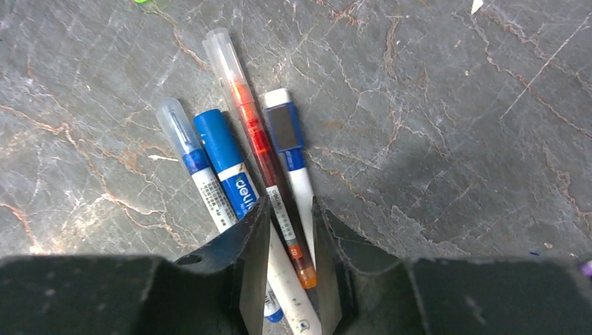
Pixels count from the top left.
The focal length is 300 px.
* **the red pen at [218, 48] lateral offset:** Left by 0.036 m.
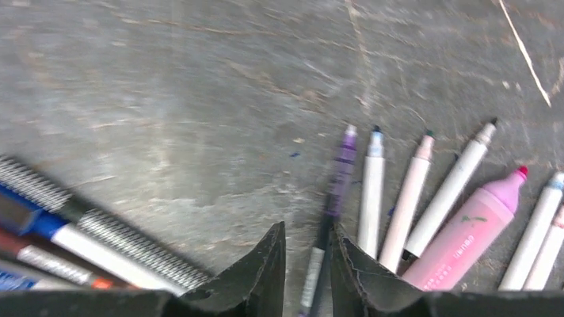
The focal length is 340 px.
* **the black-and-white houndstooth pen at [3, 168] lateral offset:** Left by 0.138 m.
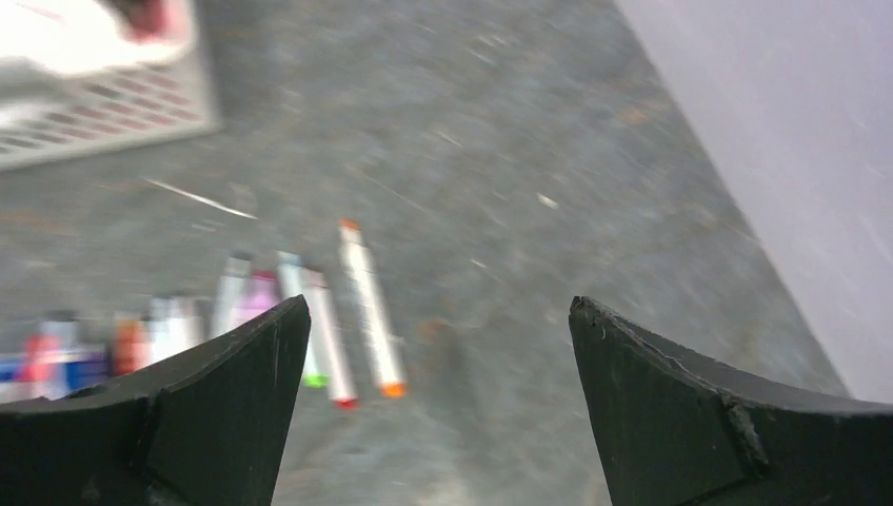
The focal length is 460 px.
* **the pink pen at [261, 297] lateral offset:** Left by 0.104 m.
